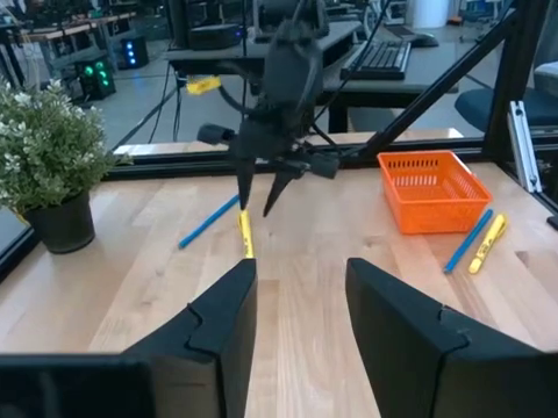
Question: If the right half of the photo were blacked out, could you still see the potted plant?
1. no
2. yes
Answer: 2

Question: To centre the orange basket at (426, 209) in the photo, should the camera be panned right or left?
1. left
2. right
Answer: 2

